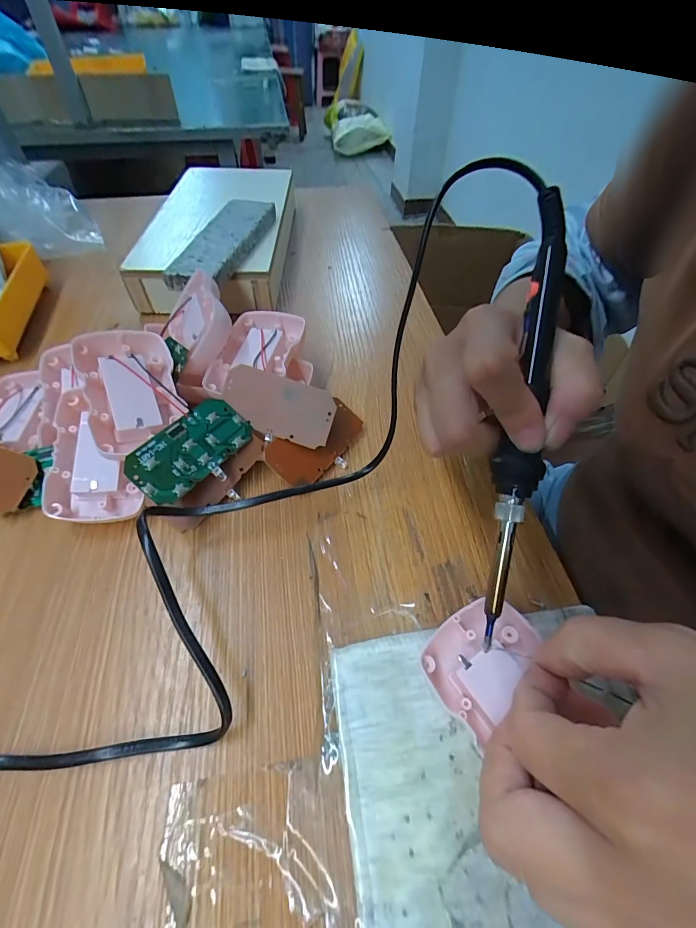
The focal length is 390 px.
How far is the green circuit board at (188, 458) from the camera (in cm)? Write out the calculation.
Edge pixels: (138, 488), (239, 414)
Physical span ~ 7.6 cm
Span in the image = sqrt((239 - 138)**2 + (488 - 414)**2) = 125 px
Distance = focal length * physical span / span in the image = 390 * 7.6 / 125 = 23.7 cm
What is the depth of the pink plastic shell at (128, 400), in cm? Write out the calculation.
Edge pixels: (90, 333), (126, 455)
Physical span ~ 8.1 cm
Span in the image = sqrt((126 - 90)**2 + (455 - 333)**2) = 127 px
Distance = focal length * physical span / span in the image = 390 * 8.1 / 127 = 24.9 cm
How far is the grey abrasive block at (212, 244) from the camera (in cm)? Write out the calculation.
Edge pixels: (261, 202), (180, 290)
Physical span ~ 10.8 cm
Span in the image = sqrt((261 - 180)**2 + (290 - 202)**2) = 120 px
Distance = focal length * physical span / span in the image = 390 * 10.8 / 120 = 35.1 cm
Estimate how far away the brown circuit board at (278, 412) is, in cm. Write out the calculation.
Edge pixels: (222, 391), (332, 424)
Physical span ~ 7.5 cm
Span in the image = sqrt((332 - 222)**2 + (424 - 391)**2) = 115 px
Distance = focal length * physical span / span in the image = 390 * 7.5 / 115 = 25.4 cm
